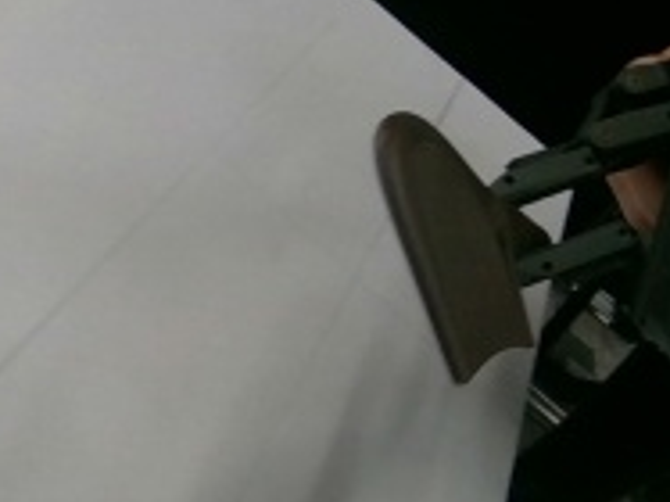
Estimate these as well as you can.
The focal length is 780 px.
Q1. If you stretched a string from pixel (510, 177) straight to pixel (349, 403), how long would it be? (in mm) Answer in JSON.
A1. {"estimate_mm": 122}

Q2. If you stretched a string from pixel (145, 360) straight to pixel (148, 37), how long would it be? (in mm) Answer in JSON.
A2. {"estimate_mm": 180}

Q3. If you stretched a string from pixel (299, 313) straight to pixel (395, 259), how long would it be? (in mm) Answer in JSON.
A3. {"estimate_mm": 84}

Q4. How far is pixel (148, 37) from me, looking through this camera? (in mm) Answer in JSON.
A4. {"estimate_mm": 379}

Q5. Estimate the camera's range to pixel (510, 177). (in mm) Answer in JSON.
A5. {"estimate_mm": 263}

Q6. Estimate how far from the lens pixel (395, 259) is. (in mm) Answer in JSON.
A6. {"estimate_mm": 408}

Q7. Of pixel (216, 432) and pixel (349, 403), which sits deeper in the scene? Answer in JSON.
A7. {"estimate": "pixel (349, 403)"}

